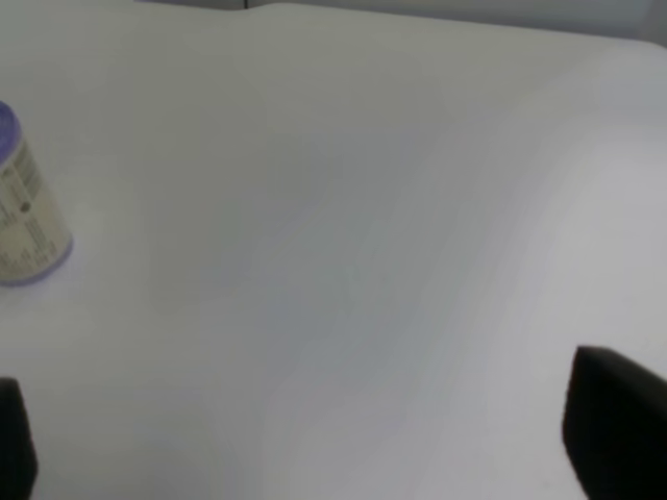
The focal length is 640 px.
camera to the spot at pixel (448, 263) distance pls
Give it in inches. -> Approx. 17.3 in.
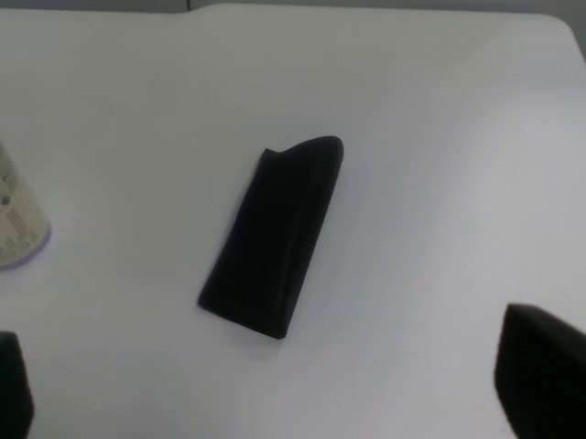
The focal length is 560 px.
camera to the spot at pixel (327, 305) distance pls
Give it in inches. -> Approx. 15.6 in.
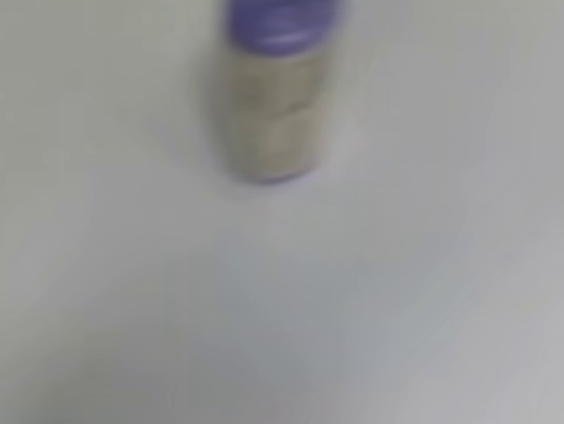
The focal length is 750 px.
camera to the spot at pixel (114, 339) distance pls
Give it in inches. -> Approx. 15.6 in.
